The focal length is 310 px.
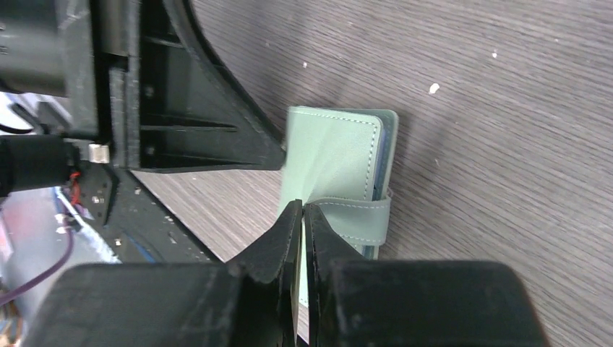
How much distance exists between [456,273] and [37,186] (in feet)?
1.449

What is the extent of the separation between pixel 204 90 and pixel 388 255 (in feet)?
0.444

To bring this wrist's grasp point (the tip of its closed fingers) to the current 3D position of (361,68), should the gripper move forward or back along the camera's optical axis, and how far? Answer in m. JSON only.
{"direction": "forward", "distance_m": 0.028}

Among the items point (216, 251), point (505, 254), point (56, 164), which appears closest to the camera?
point (505, 254)

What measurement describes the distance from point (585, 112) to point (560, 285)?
7.7cm

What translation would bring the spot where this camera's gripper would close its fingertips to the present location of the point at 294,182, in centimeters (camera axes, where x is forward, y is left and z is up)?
(2.5, 0.5, 1.2)

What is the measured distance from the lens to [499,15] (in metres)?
0.140

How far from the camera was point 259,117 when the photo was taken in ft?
0.557

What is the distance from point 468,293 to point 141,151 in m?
0.153

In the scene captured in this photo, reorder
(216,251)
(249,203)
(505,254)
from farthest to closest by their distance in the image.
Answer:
1. (216,251)
2. (249,203)
3. (505,254)

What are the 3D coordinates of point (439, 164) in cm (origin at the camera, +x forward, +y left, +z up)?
(16.1, -6.8, 0.5)

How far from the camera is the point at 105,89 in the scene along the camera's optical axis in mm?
136

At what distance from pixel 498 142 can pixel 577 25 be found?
5.3cm

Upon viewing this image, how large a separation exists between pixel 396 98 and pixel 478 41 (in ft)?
0.149

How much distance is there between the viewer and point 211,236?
0.268 metres

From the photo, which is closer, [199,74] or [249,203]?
[199,74]

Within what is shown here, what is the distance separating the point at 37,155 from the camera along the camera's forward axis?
0.334m

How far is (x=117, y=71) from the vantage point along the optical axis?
130 mm

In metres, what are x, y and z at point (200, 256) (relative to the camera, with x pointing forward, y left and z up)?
(0.279, 0.097, -0.073)

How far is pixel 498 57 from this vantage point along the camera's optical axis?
0.142 meters

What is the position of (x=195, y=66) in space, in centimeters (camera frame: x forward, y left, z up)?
(14.6, 5.3, 5.0)

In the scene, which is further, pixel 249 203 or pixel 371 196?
pixel 249 203

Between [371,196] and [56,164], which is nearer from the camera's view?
[371,196]

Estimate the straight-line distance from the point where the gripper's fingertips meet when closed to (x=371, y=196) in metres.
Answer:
0.035

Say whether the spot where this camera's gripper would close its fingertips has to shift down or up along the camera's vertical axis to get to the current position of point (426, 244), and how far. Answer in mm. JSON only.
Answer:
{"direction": "down", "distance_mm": 21}

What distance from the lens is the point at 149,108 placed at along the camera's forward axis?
14.8 cm

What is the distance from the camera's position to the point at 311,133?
0.536 feet
